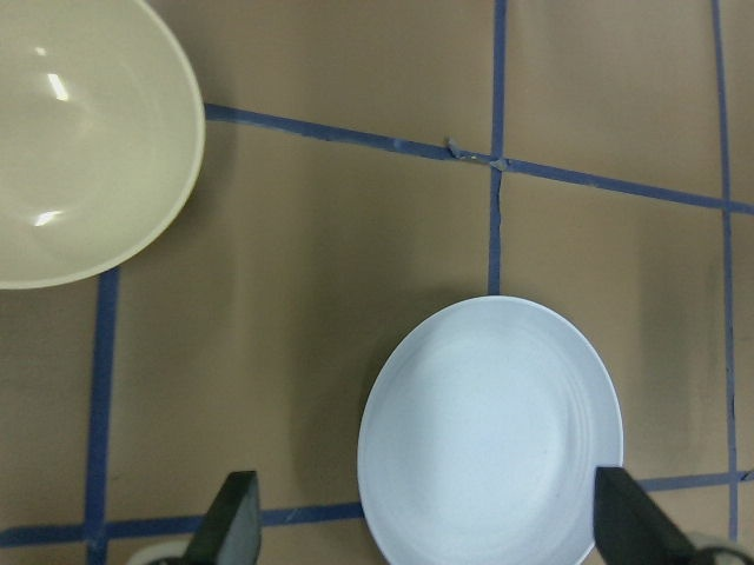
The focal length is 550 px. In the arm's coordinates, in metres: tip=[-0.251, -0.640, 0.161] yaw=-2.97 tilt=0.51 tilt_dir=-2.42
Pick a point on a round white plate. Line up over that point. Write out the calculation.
Round white plate: at (490, 423)
Where the gripper would land: (273, 423)
Gap right in the image ≈ 0.149 m
Gap up in the image ≈ -0.008 m
Image right, in the arm's axes = (cos(yaw), sin(yaw)) = (cos(-2.97), sin(-2.97)) = (-0.985, -0.171)
Image up, in the arm's axes = (-sin(yaw), cos(yaw)) = (0.171, -0.985)
Move = gap right · image right + gap up · image up = 0.149 · (-0.985, -0.171) + (-0.008) · (0.171, -0.985) = (-0.148, -0.018) m
Target = tip + move = (-0.251, -0.640) + (-0.148, -0.018) = (-0.399, -0.658) m
Distance to move = √((-0.148)² + (-0.018)²) = 0.149 m
Already lined up (within 0.02 m)? 0.149 ≥ 0.02, so no
